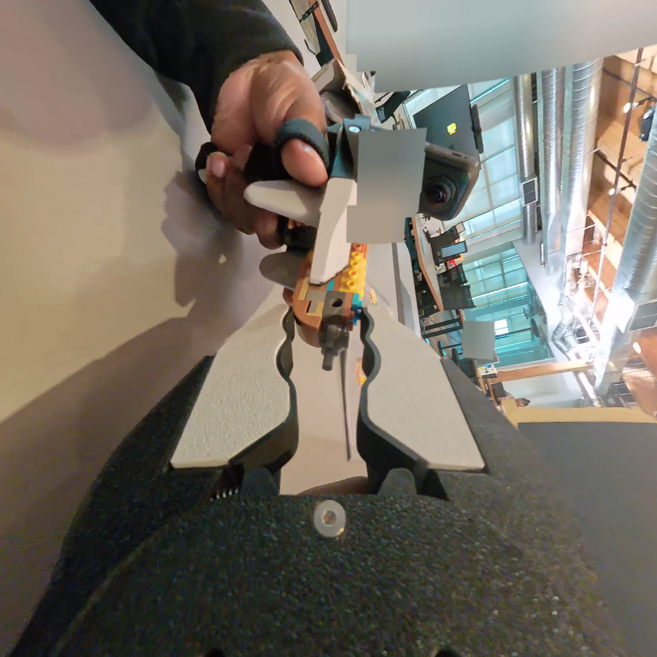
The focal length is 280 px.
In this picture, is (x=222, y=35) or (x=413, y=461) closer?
(x=413, y=461)

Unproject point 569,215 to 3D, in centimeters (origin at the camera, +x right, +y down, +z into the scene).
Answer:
(409.6, -191.8, 469.0)

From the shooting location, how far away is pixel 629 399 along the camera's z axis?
4.71 metres

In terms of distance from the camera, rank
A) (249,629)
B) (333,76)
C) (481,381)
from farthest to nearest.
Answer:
(481,381), (333,76), (249,629)

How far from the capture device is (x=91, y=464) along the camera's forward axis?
11.9cm

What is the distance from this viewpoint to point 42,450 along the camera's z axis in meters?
0.11

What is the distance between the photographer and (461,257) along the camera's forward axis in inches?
194.00

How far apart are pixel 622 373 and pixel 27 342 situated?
6917mm

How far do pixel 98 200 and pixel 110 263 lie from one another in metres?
0.04

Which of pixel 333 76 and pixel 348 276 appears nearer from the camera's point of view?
pixel 348 276

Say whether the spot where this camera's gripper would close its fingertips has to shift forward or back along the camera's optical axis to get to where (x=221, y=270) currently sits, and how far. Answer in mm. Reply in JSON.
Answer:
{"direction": "forward", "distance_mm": 67}

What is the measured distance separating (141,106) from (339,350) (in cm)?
21.7

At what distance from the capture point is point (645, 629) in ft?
1.10

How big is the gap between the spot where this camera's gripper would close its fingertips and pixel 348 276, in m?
0.02

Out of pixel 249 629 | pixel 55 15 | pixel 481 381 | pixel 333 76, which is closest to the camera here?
pixel 249 629

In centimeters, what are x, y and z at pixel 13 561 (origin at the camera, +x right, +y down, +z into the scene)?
(-10.8, 8.0, 9.5)

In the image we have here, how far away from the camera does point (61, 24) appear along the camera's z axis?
15.7cm

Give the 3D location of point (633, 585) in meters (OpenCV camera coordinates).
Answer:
(0.398, 0.335, 0.359)

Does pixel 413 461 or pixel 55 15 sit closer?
pixel 413 461

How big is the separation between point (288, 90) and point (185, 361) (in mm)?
175

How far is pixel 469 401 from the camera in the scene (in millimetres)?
78

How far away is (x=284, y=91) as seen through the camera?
165 millimetres

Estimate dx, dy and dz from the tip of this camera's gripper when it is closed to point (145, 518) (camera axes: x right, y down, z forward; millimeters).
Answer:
(-34, 46, -92)

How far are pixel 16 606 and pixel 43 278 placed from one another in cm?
12.1

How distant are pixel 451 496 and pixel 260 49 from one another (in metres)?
0.26

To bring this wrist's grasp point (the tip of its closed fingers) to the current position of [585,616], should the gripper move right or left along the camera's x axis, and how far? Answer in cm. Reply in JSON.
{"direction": "right", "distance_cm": 4.0}

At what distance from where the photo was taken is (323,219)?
0.420 feet
